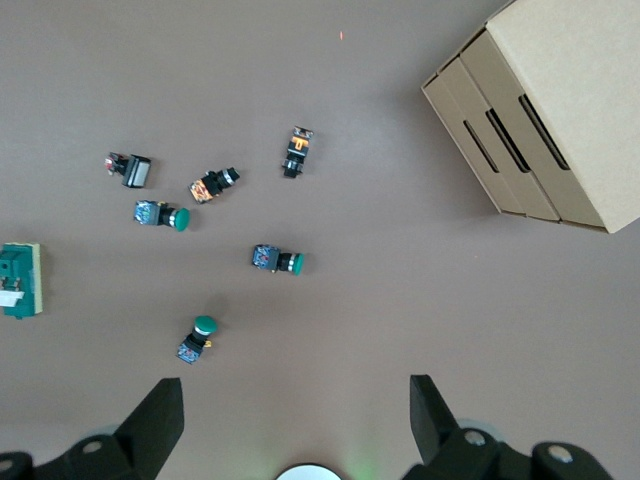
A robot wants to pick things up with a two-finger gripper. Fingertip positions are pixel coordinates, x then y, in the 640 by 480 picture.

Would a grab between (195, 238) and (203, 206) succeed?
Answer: No

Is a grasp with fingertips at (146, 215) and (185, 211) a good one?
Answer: No

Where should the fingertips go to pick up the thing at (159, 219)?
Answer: [[163, 230], [168, 197]]

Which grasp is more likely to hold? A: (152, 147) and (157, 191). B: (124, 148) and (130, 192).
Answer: B

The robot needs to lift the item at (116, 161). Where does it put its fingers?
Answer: [[129, 194], [138, 146]]

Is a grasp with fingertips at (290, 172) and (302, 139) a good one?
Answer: No

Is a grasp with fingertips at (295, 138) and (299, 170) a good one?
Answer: No

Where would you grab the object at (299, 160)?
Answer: [[282, 149], [312, 159]]

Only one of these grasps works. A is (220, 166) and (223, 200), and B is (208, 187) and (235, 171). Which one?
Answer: A

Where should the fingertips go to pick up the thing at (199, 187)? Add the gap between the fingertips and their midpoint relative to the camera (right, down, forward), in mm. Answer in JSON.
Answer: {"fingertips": [[206, 167], [227, 197]], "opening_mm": 57, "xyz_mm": [-170, -95, 624]}

